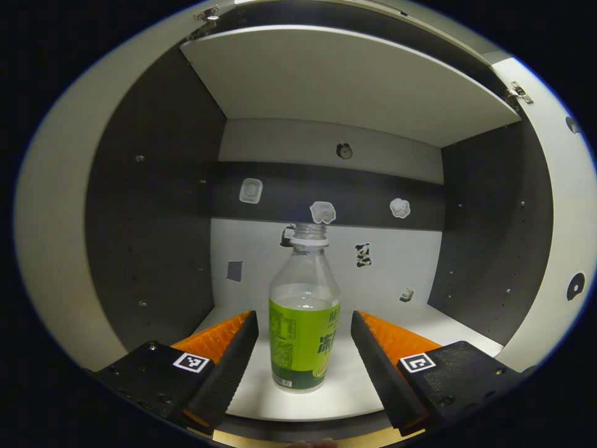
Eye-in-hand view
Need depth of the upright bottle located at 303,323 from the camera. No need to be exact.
5 inches
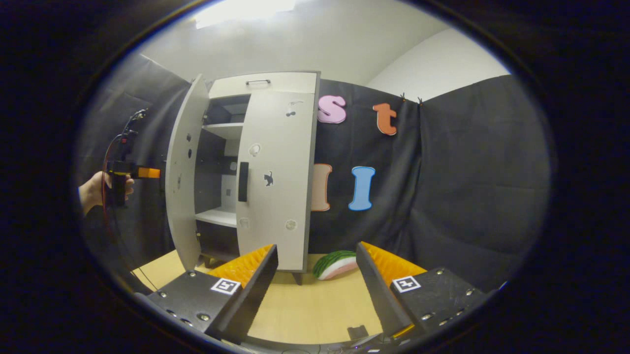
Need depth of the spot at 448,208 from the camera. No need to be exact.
28 inches
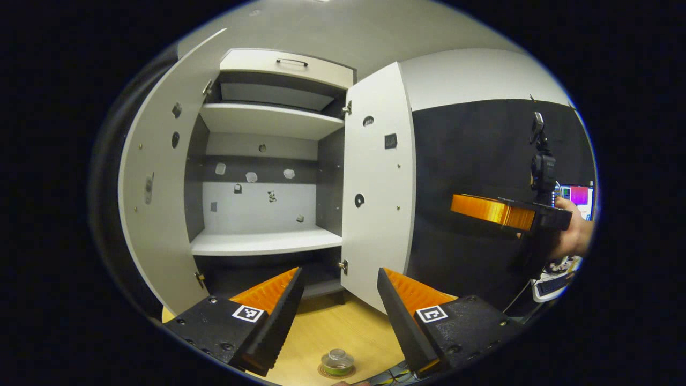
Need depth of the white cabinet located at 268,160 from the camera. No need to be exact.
25 inches
